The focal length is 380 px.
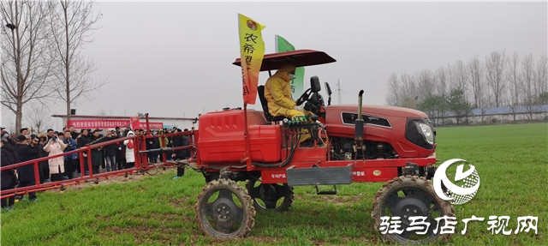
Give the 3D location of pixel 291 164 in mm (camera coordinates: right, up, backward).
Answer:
(261, -612, -5676)

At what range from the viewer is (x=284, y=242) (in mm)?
5211

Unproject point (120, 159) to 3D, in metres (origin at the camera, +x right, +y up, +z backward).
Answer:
(-6.04, -1.41, -14.98)

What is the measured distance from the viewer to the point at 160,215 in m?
7.19

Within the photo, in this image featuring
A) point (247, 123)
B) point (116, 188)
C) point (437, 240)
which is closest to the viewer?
point (437, 240)

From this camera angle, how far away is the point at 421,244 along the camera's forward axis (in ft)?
15.7

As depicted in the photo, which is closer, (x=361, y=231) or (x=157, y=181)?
(x=361, y=231)

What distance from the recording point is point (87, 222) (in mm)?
6656

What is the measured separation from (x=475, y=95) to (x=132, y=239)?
81.5 meters

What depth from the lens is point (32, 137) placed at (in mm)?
11523

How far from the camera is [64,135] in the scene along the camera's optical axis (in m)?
12.6

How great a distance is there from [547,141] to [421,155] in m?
21.0

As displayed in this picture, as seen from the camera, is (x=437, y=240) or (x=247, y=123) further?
(x=247, y=123)

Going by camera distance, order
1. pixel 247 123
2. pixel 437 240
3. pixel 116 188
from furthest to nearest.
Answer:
pixel 116 188
pixel 247 123
pixel 437 240

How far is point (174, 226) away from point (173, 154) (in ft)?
4.24

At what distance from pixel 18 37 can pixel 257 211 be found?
1503cm

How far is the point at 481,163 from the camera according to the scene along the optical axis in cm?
1292

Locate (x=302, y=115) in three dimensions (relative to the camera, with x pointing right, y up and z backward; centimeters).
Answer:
(43, 11, -568)

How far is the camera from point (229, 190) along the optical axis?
5648 millimetres

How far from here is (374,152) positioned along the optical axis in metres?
5.63

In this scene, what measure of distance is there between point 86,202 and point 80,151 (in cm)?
232

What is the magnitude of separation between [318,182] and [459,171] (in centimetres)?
297

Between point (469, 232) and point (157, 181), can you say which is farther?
point (157, 181)
